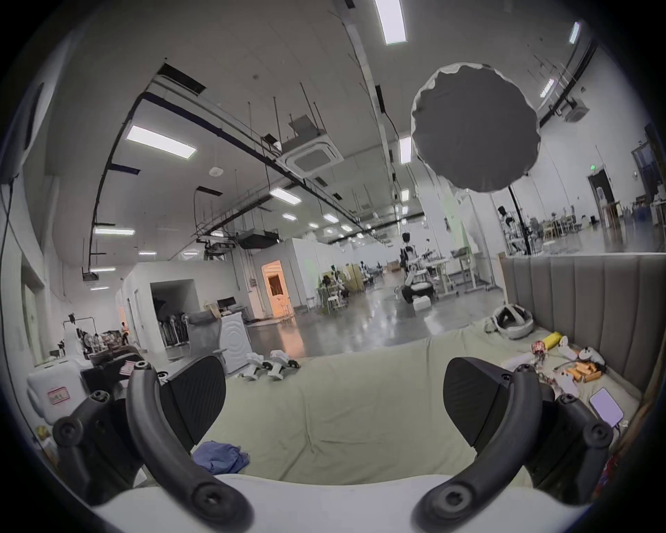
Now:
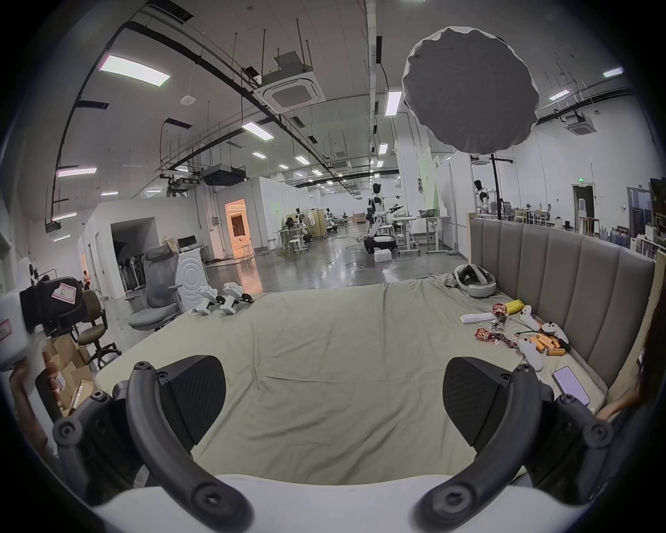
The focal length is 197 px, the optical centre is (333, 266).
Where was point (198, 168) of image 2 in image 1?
[233, 233]
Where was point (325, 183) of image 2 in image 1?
[356, 236]
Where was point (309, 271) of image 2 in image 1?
[350, 327]
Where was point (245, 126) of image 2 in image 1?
[272, 192]
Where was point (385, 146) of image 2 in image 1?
[406, 192]
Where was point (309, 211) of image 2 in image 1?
[344, 267]
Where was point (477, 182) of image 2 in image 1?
[500, 209]
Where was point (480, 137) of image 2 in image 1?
[494, 175]
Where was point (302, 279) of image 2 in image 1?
[344, 335]
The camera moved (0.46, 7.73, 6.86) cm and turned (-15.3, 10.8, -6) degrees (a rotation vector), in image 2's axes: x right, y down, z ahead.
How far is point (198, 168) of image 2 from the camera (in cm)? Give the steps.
Match in image 1: (233, 233)
Lens distortion: too large to triangulate
Depth by eye ~ 604.7 cm
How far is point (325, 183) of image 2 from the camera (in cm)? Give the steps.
Match in image 1: (356, 236)
Lens distortion: small
Corrected for the turn = (356, 236) rotated by (15.3, -10.8, 6) degrees = (325, 180)
Parallax in y = 180 - 183 = -3 px, too small to triangulate
Depth by eye ~ 772.2 cm
